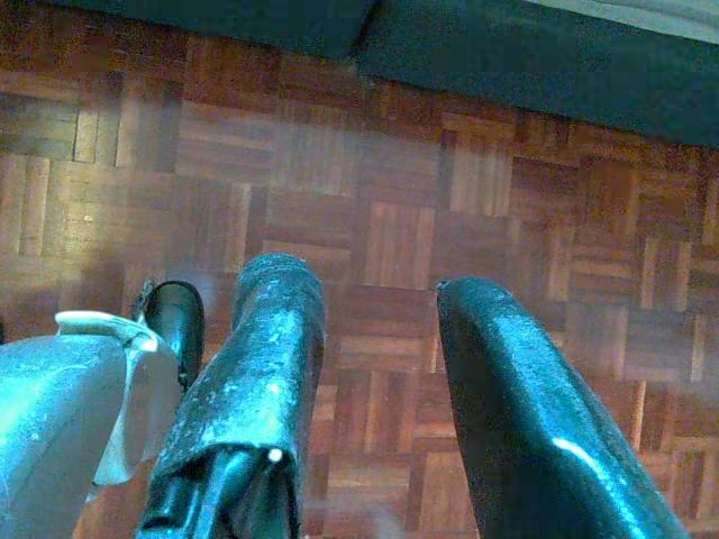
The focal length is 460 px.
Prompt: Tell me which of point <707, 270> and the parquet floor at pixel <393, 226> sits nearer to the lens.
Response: the parquet floor at pixel <393, 226>

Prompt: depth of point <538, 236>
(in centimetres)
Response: ~77.5 centimeters

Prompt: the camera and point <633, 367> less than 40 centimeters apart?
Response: nope

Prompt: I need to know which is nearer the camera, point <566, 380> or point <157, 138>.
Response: point <566, 380>

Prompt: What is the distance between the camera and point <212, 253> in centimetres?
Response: ~64.8 centimeters

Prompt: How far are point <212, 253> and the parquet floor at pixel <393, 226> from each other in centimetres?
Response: ~27.7 centimeters

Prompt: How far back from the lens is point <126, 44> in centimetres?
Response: ~60.9 centimeters

